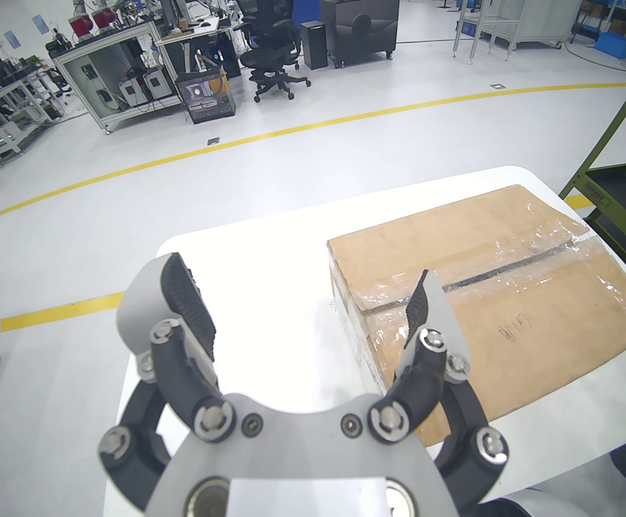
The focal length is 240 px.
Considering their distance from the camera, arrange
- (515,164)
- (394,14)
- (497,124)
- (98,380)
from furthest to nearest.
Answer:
(394,14)
(497,124)
(515,164)
(98,380)

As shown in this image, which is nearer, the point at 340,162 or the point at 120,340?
the point at 120,340

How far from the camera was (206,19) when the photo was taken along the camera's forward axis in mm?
2564

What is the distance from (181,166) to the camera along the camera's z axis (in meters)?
1.973

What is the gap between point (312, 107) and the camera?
2.326 metres

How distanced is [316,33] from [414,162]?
8.102 ft

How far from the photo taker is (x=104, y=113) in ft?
8.360

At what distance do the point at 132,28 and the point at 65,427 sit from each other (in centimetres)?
329.7

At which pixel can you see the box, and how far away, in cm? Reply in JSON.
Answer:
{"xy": [489, 304], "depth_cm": 24.0}

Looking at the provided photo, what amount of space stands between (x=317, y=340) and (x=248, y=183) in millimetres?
1555

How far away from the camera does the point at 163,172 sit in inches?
77.36

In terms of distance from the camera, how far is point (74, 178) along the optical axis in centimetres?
215.1

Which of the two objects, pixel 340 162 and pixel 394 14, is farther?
pixel 394 14

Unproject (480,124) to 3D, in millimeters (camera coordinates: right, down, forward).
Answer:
(1458, -1141, 1846)

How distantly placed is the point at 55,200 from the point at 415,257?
9.795ft

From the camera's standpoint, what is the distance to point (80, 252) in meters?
1.518

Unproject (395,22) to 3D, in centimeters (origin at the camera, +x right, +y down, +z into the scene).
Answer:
(109.9, -288.3, 261.0)

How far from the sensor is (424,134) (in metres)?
1.830
